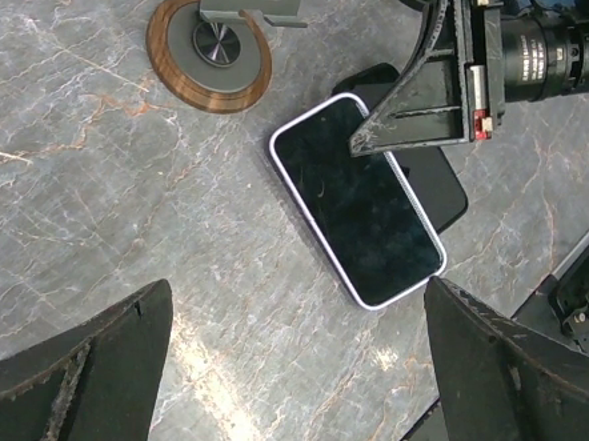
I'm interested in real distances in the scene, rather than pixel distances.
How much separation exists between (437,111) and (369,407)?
0.21 meters

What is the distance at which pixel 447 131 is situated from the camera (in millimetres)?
354

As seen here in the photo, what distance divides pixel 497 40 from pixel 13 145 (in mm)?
300

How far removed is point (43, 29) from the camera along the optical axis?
32.4 cm

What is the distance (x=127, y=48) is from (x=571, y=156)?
0.49 metres

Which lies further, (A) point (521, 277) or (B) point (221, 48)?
(A) point (521, 277)

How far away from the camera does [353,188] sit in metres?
0.40

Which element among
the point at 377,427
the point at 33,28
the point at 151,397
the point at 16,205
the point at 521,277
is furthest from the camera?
the point at 521,277

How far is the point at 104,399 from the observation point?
0.10 metres

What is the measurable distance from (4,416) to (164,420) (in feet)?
0.85

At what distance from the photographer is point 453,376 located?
0.12 m

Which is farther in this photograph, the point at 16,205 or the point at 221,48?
the point at 221,48

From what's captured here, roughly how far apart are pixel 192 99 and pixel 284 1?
0.09m

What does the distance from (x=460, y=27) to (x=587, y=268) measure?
1.082 ft

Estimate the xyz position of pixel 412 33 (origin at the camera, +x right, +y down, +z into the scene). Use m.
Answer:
(0.113, -0.179, 0.498)

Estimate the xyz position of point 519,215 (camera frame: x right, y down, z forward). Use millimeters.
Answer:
(224, -5, 515)

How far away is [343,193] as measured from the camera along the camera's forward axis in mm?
396

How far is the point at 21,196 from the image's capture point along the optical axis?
0.971 ft

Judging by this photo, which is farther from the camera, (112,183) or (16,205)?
(112,183)

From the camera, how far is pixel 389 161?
425 mm

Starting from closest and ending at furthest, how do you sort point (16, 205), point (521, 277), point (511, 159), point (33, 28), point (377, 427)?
1. point (16, 205)
2. point (33, 28)
3. point (377, 427)
4. point (521, 277)
5. point (511, 159)

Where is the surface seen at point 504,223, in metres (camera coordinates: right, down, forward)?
(0.203, 0.003, 0.500)

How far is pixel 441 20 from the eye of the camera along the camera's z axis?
1.094 ft
